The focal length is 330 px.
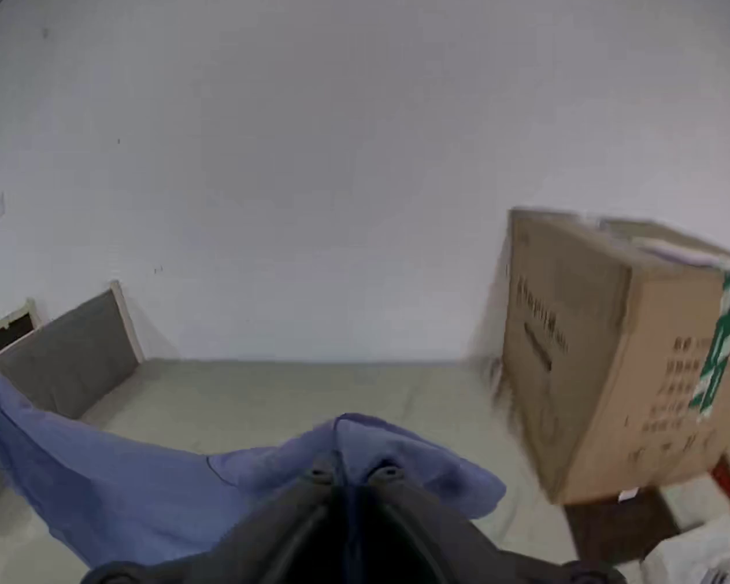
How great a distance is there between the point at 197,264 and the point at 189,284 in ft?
0.30

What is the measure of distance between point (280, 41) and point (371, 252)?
0.74m

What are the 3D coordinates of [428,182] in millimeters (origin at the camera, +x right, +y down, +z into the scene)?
(187, -322, 922)

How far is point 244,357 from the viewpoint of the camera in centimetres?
119.6

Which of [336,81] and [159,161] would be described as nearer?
[336,81]

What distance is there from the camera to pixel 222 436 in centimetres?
78.6

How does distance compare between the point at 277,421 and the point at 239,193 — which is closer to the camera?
the point at 277,421

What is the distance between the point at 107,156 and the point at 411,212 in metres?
1.19

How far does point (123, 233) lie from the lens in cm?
108.0

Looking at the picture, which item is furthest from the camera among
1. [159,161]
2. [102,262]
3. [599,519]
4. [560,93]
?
[102,262]

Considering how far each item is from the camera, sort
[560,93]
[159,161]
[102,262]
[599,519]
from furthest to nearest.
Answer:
[102,262], [159,161], [560,93], [599,519]

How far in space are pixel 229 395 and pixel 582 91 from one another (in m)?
1.48

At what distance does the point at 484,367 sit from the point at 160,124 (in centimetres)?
140.4

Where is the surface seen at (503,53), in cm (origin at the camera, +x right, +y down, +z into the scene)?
(40.6, -70.2, 74.9)

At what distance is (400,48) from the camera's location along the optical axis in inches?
31.08

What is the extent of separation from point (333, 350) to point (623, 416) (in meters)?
0.91

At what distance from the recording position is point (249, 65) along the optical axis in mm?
839

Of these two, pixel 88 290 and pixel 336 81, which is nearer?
pixel 336 81

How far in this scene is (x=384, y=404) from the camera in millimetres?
896

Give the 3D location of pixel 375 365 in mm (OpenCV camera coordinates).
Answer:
(39, 249, 1100)

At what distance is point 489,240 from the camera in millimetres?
957

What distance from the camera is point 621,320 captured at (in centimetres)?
38.3

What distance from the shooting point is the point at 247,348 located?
46.53 inches
